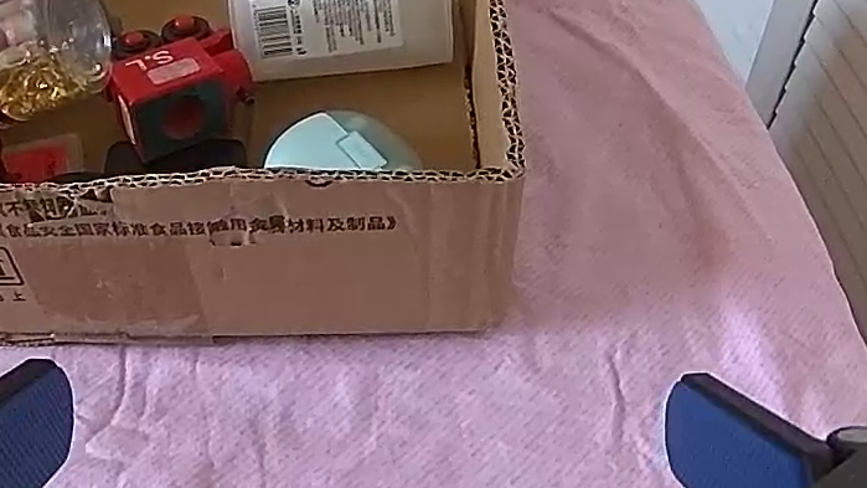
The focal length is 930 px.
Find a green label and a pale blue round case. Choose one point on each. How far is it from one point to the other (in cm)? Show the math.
Green label: at (340, 10), depth ≈ 33.6 cm
Pale blue round case: at (340, 144), depth ≈ 31.4 cm
Difference across the image ≈ 4.9 cm
Depth difference = 33.6 - 31.4 = 2.2 cm
Straight-line distance = sqrt(difference across the image^2 + depth difference^2) = sqrt(4.9^2 + 2.2^2) = 5.4 cm
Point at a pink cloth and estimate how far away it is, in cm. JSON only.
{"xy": [651, 178], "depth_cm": 35.4}
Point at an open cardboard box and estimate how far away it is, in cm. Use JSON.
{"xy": [180, 258], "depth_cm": 26.9}
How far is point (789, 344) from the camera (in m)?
0.292
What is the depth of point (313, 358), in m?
0.298
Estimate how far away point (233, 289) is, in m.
0.278
